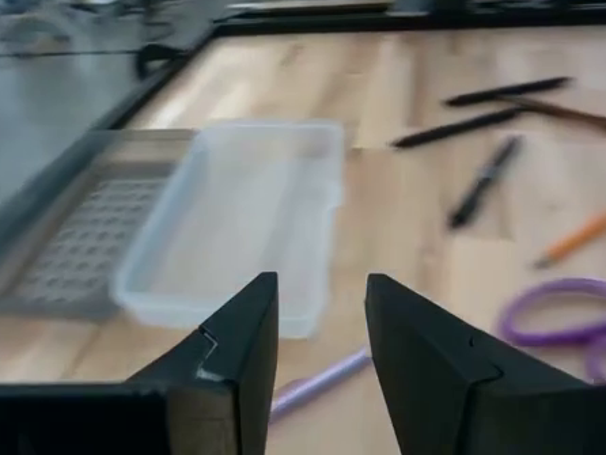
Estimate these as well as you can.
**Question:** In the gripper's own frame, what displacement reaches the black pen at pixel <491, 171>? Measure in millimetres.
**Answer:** right: 145, down: 26, forward: 223

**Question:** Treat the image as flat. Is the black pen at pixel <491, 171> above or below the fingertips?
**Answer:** Above.

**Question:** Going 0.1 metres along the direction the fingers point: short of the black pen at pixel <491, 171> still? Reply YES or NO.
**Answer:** YES.

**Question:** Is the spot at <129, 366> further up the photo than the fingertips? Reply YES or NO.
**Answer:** NO.

